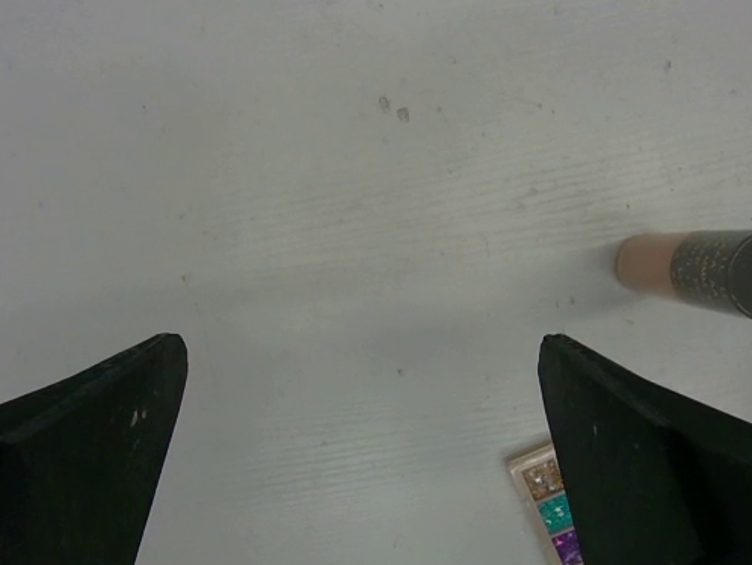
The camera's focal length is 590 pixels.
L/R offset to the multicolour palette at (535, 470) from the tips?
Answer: Estimate: 8.4 centimeters right.
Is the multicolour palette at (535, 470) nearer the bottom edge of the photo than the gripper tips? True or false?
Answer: True.
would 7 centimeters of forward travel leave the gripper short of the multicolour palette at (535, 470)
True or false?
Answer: false
